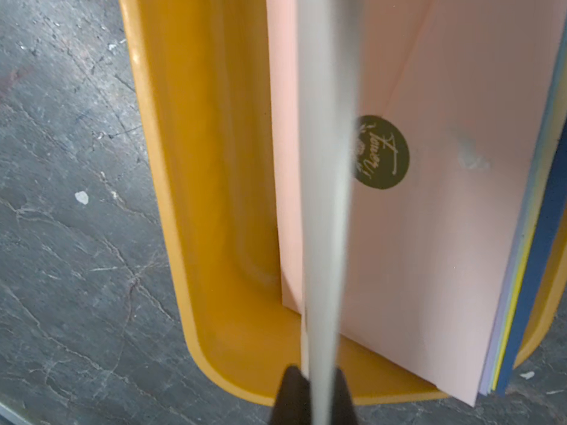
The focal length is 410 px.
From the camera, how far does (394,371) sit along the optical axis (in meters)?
0.199

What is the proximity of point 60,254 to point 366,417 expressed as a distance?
24.1 centimetres

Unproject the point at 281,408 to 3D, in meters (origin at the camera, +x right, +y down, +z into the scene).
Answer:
(0.000, 0.035, 0.086)

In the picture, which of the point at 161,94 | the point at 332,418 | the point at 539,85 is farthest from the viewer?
the point at 161,94

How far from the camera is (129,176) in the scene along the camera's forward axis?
0.715ft

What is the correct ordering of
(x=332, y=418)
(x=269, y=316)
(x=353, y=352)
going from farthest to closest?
(x=269, y=316)
(x=353, y=352)
(x=332, y=418)

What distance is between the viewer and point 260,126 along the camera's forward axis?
196 millimetres

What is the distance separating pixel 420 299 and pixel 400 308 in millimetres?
11

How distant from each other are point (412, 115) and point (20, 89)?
17.8cm

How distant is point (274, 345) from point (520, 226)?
13.3 centimetres

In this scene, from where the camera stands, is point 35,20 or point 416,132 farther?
point 35,20

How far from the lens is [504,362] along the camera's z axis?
0.173 metres

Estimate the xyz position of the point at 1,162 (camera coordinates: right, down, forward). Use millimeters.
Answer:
(-140, -25, 216)

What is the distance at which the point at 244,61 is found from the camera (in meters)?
0.179

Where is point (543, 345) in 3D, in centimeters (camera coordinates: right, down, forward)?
(18.6, 8.8, 28.6)

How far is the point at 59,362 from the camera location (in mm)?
294

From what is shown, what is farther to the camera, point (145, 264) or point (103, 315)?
point (103, 315)

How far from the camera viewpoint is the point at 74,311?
26.9cm

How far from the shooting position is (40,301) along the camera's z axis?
0.266m

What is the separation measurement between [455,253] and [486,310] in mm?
27

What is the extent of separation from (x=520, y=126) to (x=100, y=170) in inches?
7.65

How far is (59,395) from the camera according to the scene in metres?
0.312

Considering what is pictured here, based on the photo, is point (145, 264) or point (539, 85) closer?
point (539, 85)
